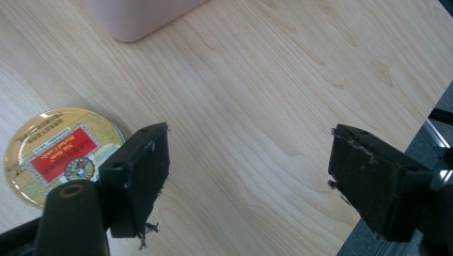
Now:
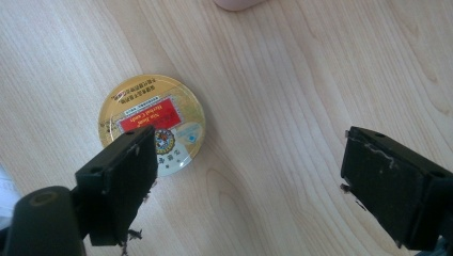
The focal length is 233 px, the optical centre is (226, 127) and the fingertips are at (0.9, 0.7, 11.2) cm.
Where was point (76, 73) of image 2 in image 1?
out of view
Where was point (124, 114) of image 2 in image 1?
[33, 153]
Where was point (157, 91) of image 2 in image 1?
[66, 123]
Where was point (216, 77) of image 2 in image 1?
[130, 101]
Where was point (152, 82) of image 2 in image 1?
[59, 116]
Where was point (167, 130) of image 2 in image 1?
[84, 158]
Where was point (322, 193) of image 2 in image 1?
[261, 183]
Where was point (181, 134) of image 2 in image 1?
[99, 158]
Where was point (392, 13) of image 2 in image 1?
[270, 19]
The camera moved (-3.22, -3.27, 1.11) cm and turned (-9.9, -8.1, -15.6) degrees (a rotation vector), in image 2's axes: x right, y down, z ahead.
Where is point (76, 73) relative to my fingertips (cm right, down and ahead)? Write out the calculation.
Same point in image 1: out of view, so can't triangulate
Depth by eye ≈ 16.8 cm
Right of the camera = (x − centre x) × depth ÷ focal length = (76 − 226) × 16.8 ÷ 233 = -10.8 cm
Down from the camera = (y − centre y) × depth ÷ focal length = (73 − 127) × 16.8 ÷ 233 = -3.9 cm
Offset = (right, down, depth) − fingertips = (-10.8, -3.9, 16.8) − (0.9, 0.7, 11.2) = (-11.7, -4.6, 5.6) cm
Is that point where the fingertips would close? no
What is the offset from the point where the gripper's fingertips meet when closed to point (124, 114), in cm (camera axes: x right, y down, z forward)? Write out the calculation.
Same point in image 1: (33, 153)
Lens distortion: small
With the camera's turn undone = (33, 153) rotated by (9.9, 8.1, 15.6) degrees = (86, 68)
Shift in y = 68 − 114 = -46 px
Pixels from centre = 68 − 127 = -59 px
Depth = (focal length × move down − pixels from centre × move ahead) ÷ shift = (233 × (-3.27) − (-59) × 1.11) ÷ (-46) = (-761.91 − (-65.49)) ÷ (-46) = -696.42 ÷ (-46) = 15.1 cm
Right of the camera = (x − centre x) × depth ÷ focal length = (124 − 226) × 15.1 ÷ 233 = -6.6 cm
Down from the camera = (y − centre y) × depth ÷ focal length = (114 − 127) × 15.1 ÷ 233 = -0.8 cm
Offset = (right, down, depth) − fingertips = (-6.6, -0.8, 15.1) − (0.9, 0.7, 11.2) = (-7.5, -1.5, 3.9) cm
Is that point where the fingertips would close? no
